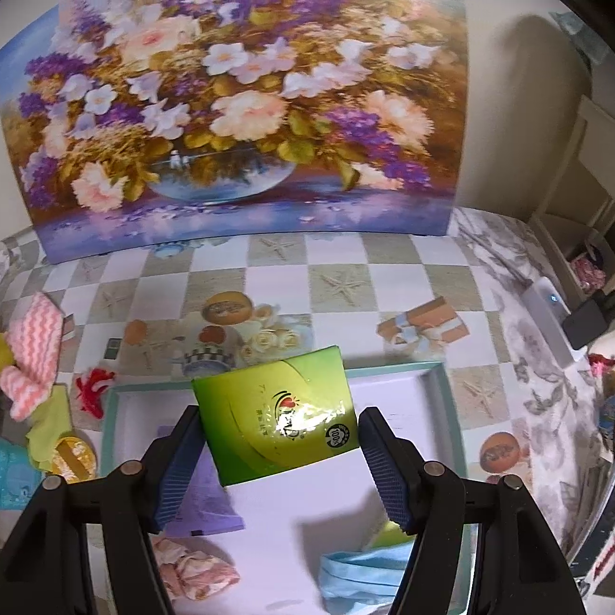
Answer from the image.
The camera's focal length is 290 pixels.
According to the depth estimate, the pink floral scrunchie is 15 cm from the camera.
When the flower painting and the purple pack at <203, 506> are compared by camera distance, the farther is the flower painting.
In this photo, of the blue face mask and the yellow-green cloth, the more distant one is the yellow-green cloth.
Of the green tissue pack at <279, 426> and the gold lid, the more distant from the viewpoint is the gold lid.
